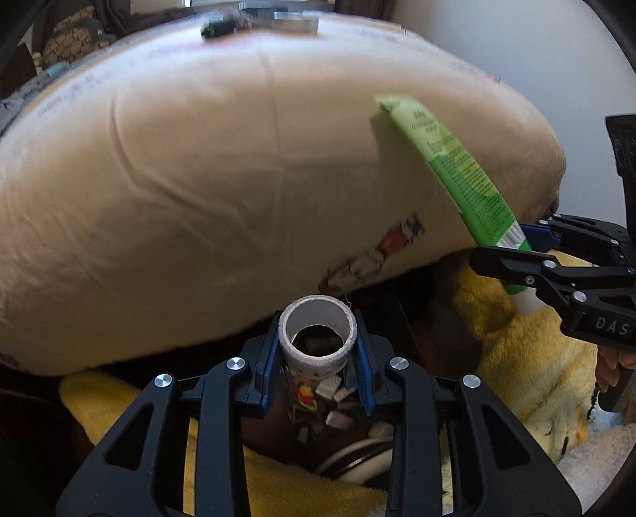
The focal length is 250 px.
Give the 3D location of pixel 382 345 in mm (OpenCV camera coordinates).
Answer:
(25, 35, 89)

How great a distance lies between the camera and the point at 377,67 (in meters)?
0.143

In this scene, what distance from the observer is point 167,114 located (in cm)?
9.4

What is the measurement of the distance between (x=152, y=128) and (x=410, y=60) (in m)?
0.254

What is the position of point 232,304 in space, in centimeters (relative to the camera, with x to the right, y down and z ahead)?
(-7.0, 4.0, 18.9)

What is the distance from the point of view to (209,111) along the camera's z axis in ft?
0.333

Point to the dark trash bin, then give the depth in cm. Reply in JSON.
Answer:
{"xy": [318, 410], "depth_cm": 39.6}

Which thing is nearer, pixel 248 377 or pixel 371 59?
pixel 248 377

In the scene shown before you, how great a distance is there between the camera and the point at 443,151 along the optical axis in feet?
0.392

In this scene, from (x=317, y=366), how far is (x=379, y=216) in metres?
0.130

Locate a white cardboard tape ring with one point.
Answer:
(317, 336)

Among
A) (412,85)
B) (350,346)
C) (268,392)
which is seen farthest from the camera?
(412,85)

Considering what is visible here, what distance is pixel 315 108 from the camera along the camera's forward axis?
118mm

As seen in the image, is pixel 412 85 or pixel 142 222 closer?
pixel 142 222

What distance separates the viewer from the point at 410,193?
0.176 metres

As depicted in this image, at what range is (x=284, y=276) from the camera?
190 millimetres

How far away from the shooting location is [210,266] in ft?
0.473

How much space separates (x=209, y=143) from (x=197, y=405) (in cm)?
11.5

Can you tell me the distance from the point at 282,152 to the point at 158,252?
0.090m
